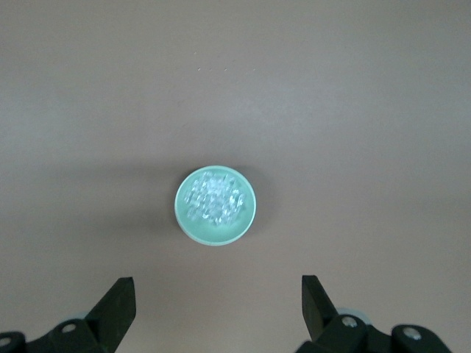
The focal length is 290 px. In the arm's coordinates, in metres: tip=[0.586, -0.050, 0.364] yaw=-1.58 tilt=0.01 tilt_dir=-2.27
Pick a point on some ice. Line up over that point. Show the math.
Ice: at (214, 198)
Going straight down, the gripper lands at: (227, 187)
Error right in the picture ≈ -0.022 m
Error up in the picture ≈ -0.019 m
Picture right, in the arm's axes = (cos(yaw), sin(yaw)) = (cos(-1.58), sin(-1.58)) = (-0.009, -1.000)
Picture up, in the arm's axes = (-sin(yaw), cos(yaw)) = (1.000, -0.009)
Move = error right · picture right + error up · picture up = -0.022 · (-0.009, -1.000) + (-0.019) · (1.000, -0.009) = (-0.019, 0.022) m
Goal = tip + move = (0.586, -0.050) + (-0.019, 0.022) = (0.567, -0.028) m
Distance to move = √((-0.019)² + 0.022²) = 0.029 m
Lined up before moving (within 0.02 m)? 0.029 ≥ 0.02, so no
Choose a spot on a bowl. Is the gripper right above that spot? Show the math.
Bowl: at (188, 220)
Going straight down, the gripper lands at: (227, 187)
Error right in the picture ≈ -0.067 m
Error up in the picture ≈ -0.056 m
Picture right, in the arm's axes = (cos(yaw), sin(yaw)) = (cos(-1.58), sin(-1.58)) = (-0.009, -1.000)
Picture up, in the arm's axes = (-sin(yaw), cos(yaw)) = (1.000, -0.009)
Move = error right · picture right + error up · picture up = -0.067 · (-0.009, -1.000) + (-0.056) · (1.000, -0.009) = (-0.055, 0.068) m
Goal = tip + move = (0.586, -0.050) + (-0.055, 0.068) = (0.531, 0.018) m
Distance to move = √((-0.055)² + 0.068²) = 0.087 m
Lined up (within 0.02 m)? 0.087 ≥ 0.02, so no
